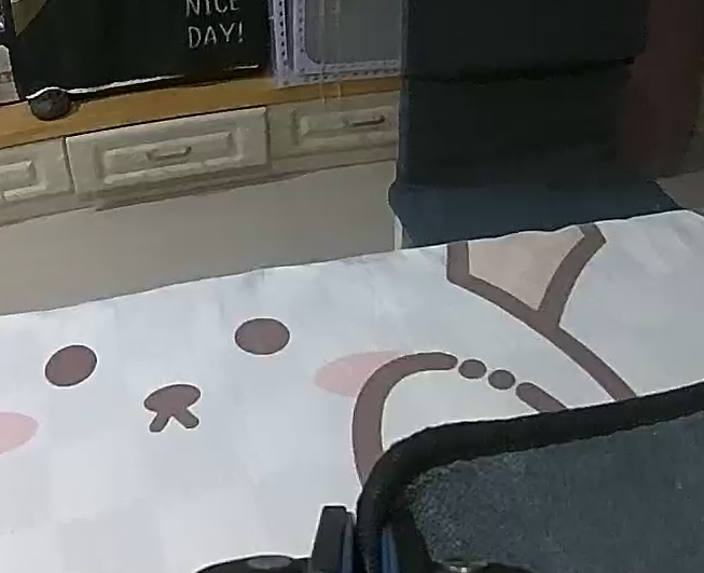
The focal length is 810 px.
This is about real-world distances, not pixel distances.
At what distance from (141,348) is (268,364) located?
0.06m

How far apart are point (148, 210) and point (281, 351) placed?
1632 mm

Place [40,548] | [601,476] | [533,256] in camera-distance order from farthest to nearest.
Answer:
[533,256] > [40,548] > [601,476]

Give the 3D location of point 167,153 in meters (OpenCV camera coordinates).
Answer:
(-0.440, -0.320, 1.882)

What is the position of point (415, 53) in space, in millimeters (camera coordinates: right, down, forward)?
(79, -295, 989)

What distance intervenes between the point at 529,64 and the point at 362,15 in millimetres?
877

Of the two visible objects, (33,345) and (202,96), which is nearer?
(33,345)

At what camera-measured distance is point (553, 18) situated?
102.0cm

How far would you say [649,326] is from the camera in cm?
36.9

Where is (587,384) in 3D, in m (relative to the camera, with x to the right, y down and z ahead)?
(0.101, 0.042, 0.336)

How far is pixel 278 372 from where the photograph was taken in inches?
13.51

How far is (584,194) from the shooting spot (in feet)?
3.64

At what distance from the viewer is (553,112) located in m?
1.11

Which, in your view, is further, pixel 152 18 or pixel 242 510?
pixel 152 18

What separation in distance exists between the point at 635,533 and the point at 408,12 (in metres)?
0.88

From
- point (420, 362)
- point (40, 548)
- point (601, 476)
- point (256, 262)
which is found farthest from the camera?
point (256, 262)

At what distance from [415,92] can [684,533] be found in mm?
904

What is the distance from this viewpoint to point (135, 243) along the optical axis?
1.80m

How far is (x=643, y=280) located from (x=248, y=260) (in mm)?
1393

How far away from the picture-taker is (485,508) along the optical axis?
16.9 cm

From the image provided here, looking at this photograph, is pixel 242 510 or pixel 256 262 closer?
pixel 242 510

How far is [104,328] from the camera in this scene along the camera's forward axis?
368mm

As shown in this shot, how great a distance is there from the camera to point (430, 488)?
6.57 inches
